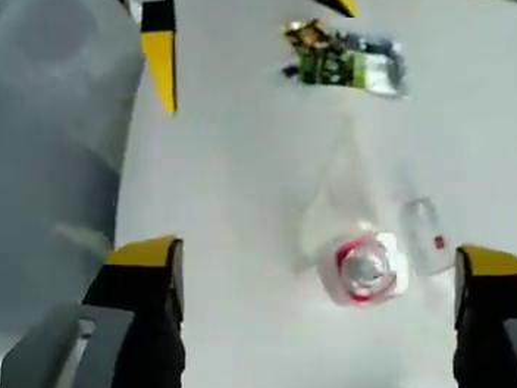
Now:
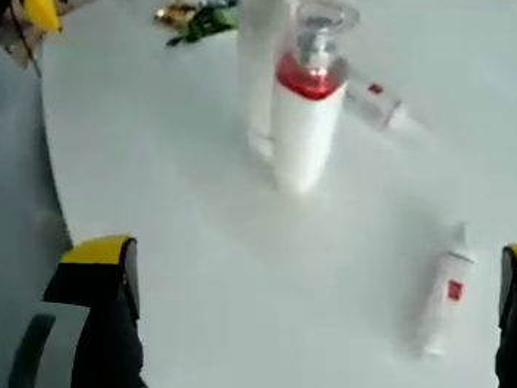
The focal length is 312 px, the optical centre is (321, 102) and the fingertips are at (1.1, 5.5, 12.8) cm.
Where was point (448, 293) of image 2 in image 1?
out of view
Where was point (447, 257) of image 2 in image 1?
out of view
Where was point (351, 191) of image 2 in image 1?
[354, 322]
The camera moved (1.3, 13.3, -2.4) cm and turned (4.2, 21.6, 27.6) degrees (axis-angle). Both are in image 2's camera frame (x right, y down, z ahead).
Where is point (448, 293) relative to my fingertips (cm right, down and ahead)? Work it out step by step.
Same point in image 1: out of view, so can't triangulate
Estimated depth: about 18.5 cm
Right of the camera: about 9.3 cm
Down from the camera: about 14.0 cm
From the fingertips = (right, down, depth) - fingertips = (9.3, 14.0, 18.5) - (1.1, 5.5, 12.8) = (8.2, 8.5, 5.7) cm
Is that point where the fingertips would close? no
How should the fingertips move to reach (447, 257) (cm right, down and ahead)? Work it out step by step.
Same point in image 1: out of view, so can't triangulate
Estimated depth: about 21.0 cm
Right of the camera: about 9.9 cm
Down from the camera: about 12.2 cm
From the fingertips = (right, down, depth) - fingertips = (9.9, 12.2, 21.0) - (1.1, 5.5, 12.8) = (8.8, 6.7, 8.2) cm
Is that point where the fingertips would close? no
